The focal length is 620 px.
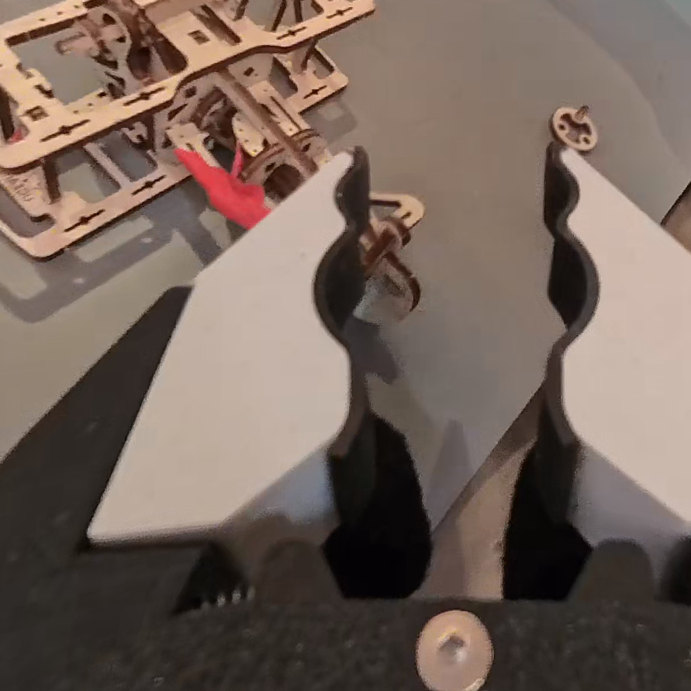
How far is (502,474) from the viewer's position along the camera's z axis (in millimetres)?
222

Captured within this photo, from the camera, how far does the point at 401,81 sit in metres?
0.25

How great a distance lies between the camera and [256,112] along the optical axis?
0.18 meters

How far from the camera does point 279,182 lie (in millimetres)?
189

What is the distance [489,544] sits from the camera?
0.21 metres

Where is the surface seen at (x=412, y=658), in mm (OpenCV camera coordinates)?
(6, 24, 56)

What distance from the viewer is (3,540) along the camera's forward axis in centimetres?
7.4

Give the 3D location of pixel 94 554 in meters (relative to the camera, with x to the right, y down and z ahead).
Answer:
(-0.023, 0.018, 0.071)

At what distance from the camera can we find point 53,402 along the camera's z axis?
0.19 m

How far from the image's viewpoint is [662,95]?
29.9 cm

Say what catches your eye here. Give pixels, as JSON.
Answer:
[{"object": "half-built pale wooden model", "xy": [147, 79]}]
